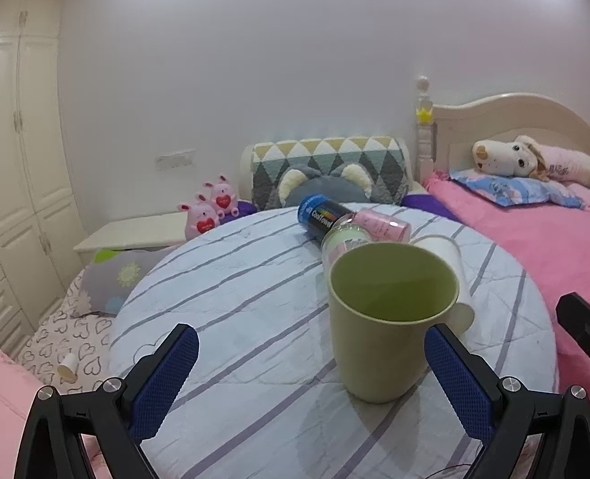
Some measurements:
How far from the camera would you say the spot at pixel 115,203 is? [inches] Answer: 59.2 inches.
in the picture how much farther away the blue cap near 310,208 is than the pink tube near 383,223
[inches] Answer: 3.3 inches.
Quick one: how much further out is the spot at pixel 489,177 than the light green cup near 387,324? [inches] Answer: 32.2 inches.
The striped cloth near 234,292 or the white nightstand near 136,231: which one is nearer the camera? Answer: The striped cloth.
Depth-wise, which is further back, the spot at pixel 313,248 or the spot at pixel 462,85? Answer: The spot at pixel 462,85.
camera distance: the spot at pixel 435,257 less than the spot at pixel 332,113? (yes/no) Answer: Yes.
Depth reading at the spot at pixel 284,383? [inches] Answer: 7.8 inches.
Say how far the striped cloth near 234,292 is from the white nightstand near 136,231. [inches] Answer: 50.0 inches.
